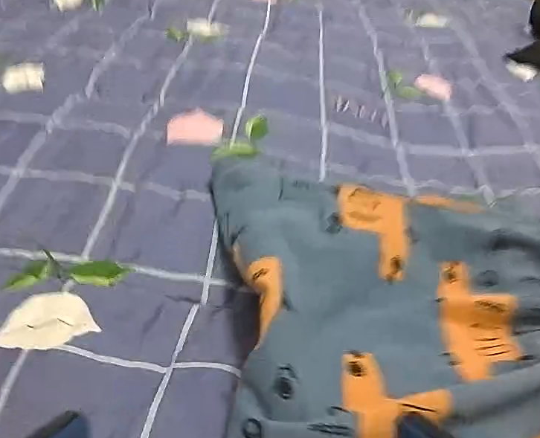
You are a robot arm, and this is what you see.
The pants seen at <429, 323> sits 26.5 cm from the camera.
The distance from the camera to point <5, 169> is 33.1 cm.
From the viewpoint of this photo, point <95, 123> is 39.3 cm away.
Between point <242, 226> and point <136, 74>, the lens is nearest to point <242, 226>.
